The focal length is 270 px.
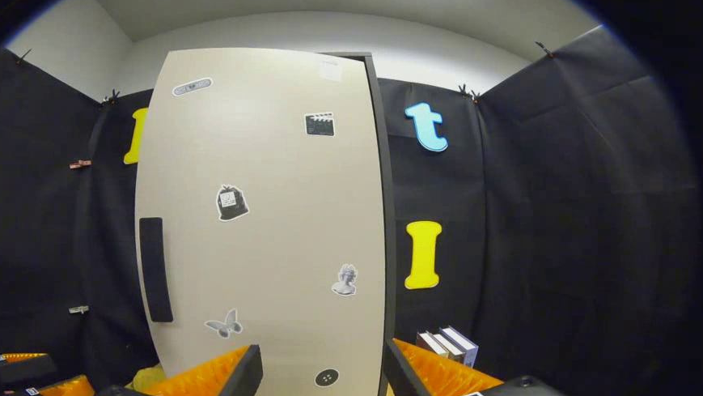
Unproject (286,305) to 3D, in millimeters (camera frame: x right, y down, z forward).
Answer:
(-82, 159, 304)

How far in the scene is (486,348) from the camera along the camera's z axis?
85.9 centimetres

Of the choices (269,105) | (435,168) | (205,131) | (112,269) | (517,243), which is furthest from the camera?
(435,168)

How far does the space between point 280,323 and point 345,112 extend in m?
0.370

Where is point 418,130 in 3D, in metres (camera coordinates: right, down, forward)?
(0.298, -0.336, 1.077)

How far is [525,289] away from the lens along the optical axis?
0.780 meters

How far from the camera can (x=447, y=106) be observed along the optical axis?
1.156m

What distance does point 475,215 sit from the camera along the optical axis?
106.8 cm

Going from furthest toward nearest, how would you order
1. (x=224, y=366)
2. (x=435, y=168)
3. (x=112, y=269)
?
(x=435, y=168)
(x=112, y=269)
(x=224, y=366)

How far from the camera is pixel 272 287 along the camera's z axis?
0.300m

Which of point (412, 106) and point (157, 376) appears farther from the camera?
point (412, 106)

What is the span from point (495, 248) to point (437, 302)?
14.56 inches

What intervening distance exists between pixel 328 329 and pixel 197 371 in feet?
0.893

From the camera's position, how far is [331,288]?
33.8 centimetres

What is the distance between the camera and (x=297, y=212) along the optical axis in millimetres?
336

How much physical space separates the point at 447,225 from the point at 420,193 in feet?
0.639

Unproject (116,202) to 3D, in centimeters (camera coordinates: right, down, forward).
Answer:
(-87.4, -1.9, 68.0)

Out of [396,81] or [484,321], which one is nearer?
[484,321]

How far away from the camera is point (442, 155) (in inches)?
42.74

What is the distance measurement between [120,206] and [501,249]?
1.549m

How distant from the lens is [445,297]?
0.987 meters

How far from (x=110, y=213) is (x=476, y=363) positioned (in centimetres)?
173.4

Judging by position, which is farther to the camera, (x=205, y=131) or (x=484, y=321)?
(x=484, y=321)
